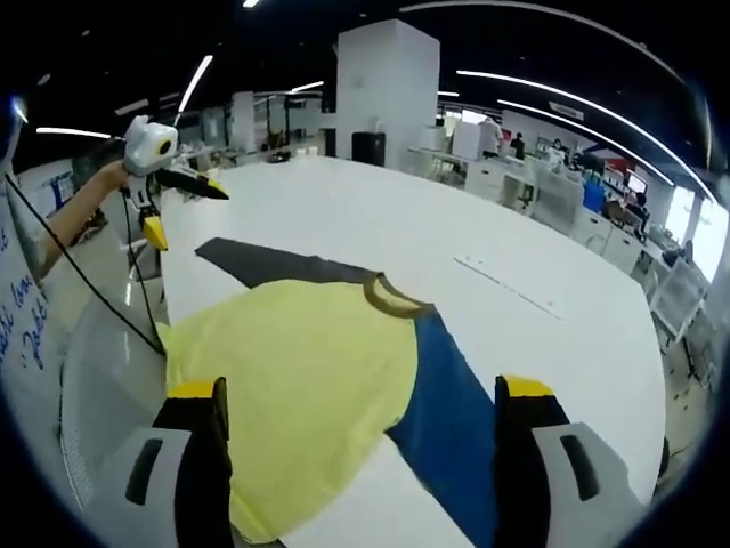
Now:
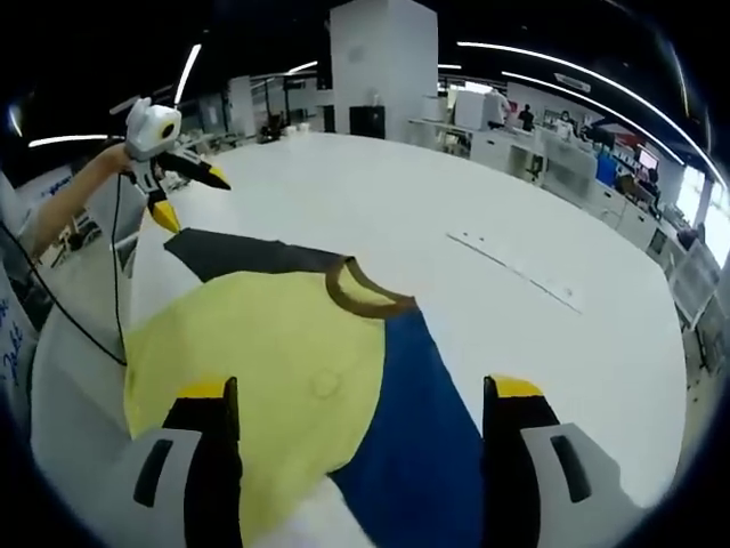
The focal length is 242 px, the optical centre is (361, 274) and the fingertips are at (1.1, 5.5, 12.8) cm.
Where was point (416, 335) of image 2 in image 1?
[438, 331]
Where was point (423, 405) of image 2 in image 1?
[449, 382]
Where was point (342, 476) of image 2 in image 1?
[396, 433]
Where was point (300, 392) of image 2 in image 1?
[354, 373]
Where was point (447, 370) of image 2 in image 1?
[464, 358]
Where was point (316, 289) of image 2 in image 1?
[356, 296]
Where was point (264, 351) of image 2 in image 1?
[319, 342]
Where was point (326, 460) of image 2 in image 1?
[382, 424]
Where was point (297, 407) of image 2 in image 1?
[353, 385]
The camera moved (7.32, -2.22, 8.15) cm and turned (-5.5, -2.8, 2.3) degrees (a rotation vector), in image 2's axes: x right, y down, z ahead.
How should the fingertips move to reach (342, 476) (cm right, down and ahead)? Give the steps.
Match in image 1: (396, 433)
Lens distortion: too large to triangulate
Depth ≈ 15.5 cm
Right of the camera ≈ -1.6 cm
Down from the camera ≈ 17.6 cm
Offset = (right, down, depth) − fingertips = (-1.6, 17.6, 15.5) − (1.1, 5.5, 12.8) = (-2.7, 12.1, 2.7) cm
Would closing now pinch that exact spot? no
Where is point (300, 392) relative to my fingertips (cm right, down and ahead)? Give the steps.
Match in image 1: (354, 373)
Lens distortion: too large to triangulate
Depth ≈ 21.9 cm
Right of the camera ≈ -6.2 cm
Down from the camera ≈ 11.9 cm
Offset = (right, down, depth) − fingertips = (-6.2, 11.9, 21.9) − (1.1, 5.5, 12.8) = (-7.3, 6.4, 9.1) cm
Would closing now pinch that exact spot? no
